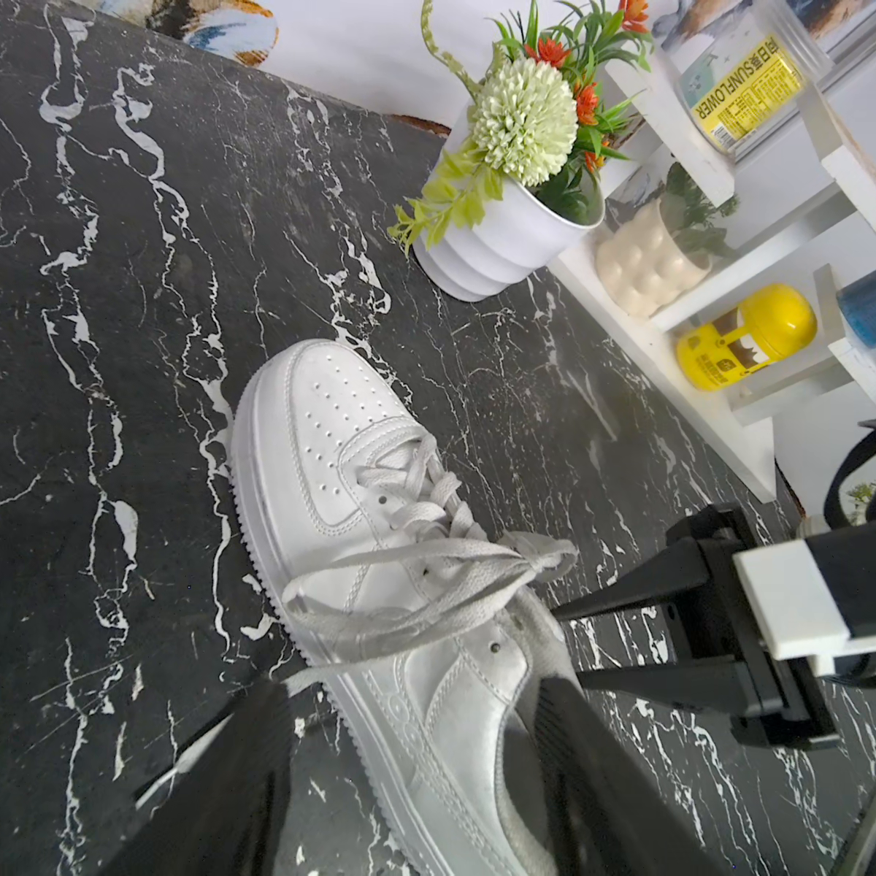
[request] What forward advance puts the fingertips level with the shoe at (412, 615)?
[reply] 8.7 centimetres.
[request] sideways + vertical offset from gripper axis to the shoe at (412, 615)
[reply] 0.3 centimetres left and 7.0 centimetres down.
